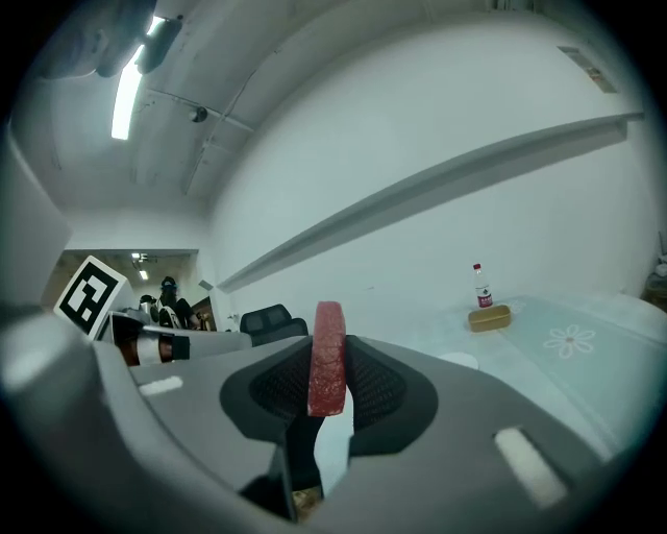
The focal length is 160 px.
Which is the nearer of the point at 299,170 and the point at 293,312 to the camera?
the point at 299,170

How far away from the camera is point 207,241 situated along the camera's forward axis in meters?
2.424

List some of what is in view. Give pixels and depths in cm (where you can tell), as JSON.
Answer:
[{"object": "white plate", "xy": [459, 359], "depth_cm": 36.3}, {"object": "yellow block", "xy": [490, 317]}, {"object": "small red-capped bottle", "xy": [480, 286]}]

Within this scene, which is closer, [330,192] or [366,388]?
[366,388]

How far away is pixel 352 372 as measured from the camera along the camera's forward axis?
91 mm

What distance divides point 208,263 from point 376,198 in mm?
2903

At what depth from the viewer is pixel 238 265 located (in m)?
1.715

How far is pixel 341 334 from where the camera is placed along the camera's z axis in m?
0.105

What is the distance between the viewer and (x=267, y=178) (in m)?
1.359

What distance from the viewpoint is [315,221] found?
3.443ft

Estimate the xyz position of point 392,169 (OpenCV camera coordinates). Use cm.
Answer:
(31.8, -51.7, 75.8)

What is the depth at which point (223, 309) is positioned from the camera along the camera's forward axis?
7.584 ft

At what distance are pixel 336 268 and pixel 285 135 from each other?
4.466 feet

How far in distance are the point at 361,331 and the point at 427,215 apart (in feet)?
2.845

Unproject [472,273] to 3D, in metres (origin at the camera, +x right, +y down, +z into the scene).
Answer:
(0.747, 0.053, 0.689)

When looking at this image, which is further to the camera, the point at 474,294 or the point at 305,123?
the point at 305,123

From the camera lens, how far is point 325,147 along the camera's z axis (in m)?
0.982

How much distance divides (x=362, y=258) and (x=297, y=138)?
1168 millimetres
